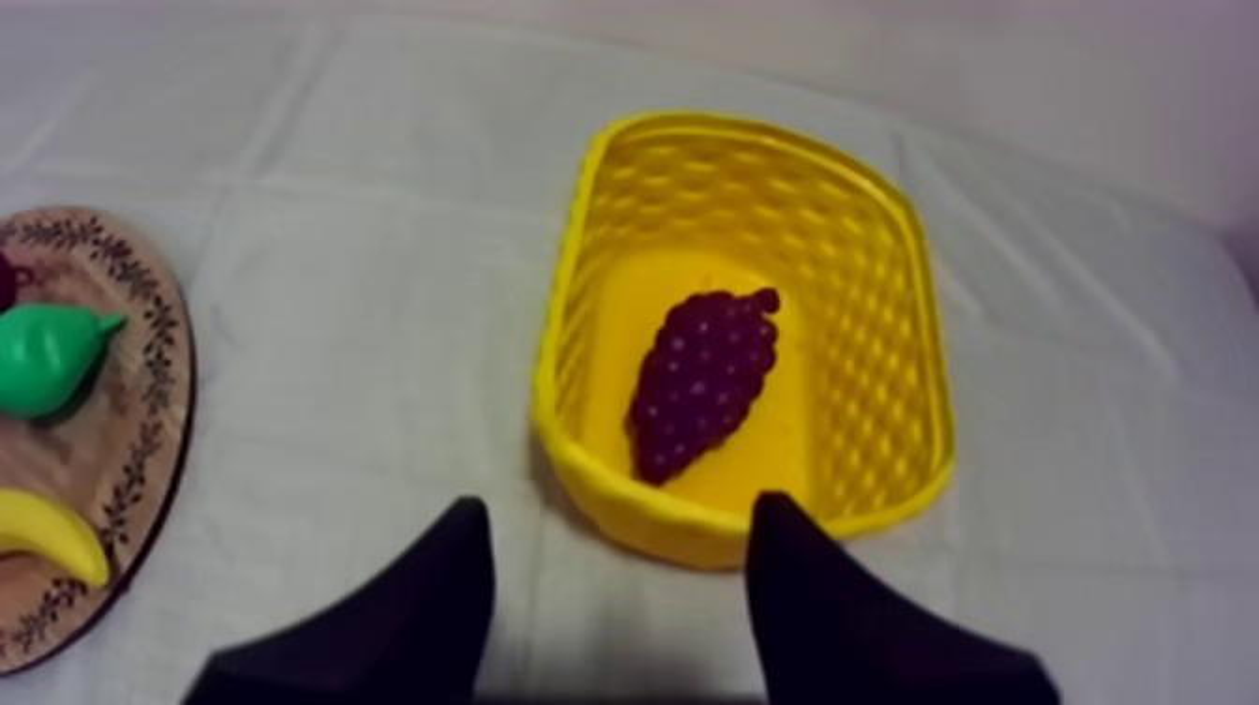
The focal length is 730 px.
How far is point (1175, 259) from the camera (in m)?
0.56
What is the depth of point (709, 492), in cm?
36.2
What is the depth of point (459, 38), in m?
0.51
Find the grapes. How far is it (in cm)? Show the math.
Location: (703, 381)
Opposite edges: (647, 354), (750, 405)
Size in the image = √((750 - 647)² + (405 - 354)²) = 115 px
True size ≈ 5.6 cm
Distance = focal length · true size / size in the image = 730 · 5.6 / 115 = 35.5 cm
